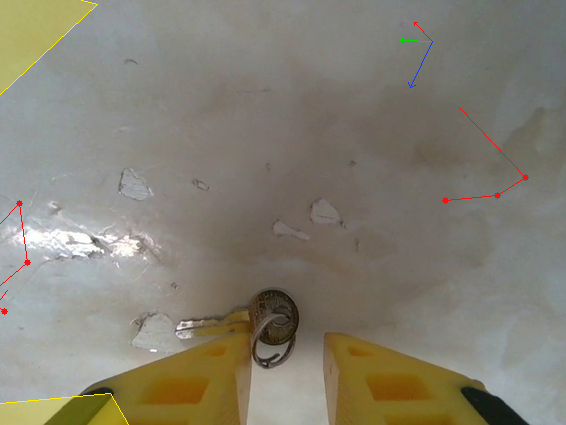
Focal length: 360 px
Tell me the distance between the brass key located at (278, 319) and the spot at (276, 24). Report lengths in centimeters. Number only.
7.3

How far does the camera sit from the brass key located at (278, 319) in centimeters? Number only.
9.9

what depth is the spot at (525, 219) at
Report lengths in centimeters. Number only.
9.9

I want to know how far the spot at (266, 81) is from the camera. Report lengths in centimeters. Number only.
8.2

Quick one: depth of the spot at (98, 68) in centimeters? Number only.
7.9

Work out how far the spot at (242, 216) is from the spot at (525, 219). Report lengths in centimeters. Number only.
7.8

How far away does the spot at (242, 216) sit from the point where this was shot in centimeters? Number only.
9.2

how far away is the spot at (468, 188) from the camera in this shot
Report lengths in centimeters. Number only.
9.4

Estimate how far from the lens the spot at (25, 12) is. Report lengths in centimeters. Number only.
7.4

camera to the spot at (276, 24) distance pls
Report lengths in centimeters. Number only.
7.9

